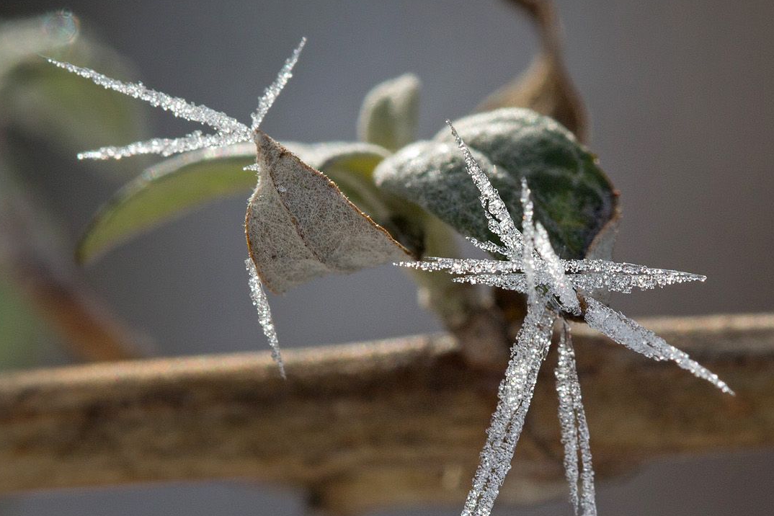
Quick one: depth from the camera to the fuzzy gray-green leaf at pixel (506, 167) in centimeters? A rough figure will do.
6 cm
